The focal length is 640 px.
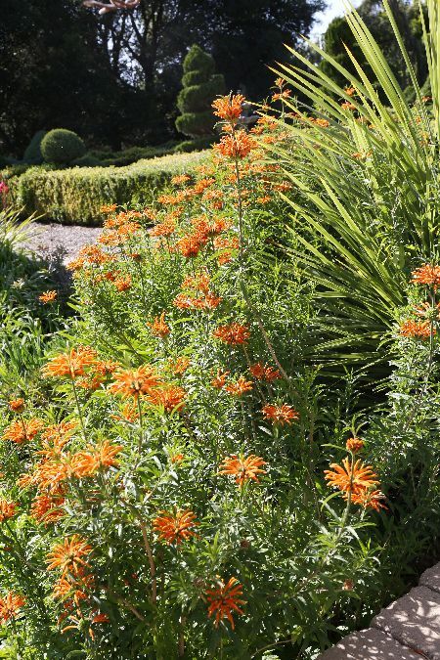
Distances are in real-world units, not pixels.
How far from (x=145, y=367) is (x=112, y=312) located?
1.65m

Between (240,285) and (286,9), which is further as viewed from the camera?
(286,9)

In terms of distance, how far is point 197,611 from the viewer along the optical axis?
46.3 inches

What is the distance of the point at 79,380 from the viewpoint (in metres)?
1.81

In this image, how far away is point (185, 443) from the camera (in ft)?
5.75

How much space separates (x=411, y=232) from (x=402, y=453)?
1258 mm

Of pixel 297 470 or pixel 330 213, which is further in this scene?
pixel 330 213

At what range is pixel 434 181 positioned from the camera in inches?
107

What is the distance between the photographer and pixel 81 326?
3.18m

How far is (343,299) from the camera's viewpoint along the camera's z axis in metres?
2.98

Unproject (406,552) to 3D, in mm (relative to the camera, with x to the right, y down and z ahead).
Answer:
(501, 599, 1727)

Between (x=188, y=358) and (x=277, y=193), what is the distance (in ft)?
4.53

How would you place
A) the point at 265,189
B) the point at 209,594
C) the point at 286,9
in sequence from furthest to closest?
the point at 286,9 > the point at 265,189 > the point at 209,594

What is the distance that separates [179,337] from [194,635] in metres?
1.19

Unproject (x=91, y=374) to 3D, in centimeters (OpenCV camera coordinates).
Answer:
(-37, 13, 185)

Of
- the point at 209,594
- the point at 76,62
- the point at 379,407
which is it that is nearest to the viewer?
the point at 209,594

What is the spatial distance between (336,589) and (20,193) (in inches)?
475

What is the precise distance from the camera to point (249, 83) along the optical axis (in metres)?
25.3

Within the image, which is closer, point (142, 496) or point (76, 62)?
point (142, 496)

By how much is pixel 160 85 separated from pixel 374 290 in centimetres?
2427

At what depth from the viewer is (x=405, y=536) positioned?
66.6 inches

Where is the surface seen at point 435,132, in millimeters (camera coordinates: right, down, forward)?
(1032, -946, 3076)

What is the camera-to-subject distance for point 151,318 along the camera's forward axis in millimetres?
2527
